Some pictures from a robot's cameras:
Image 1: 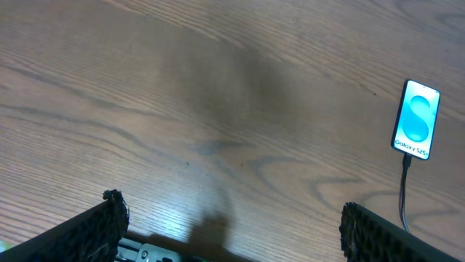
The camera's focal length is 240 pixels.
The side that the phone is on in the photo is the right.
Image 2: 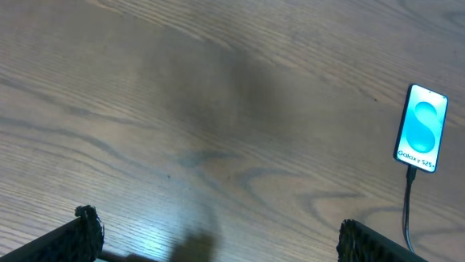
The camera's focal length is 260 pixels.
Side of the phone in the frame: right.
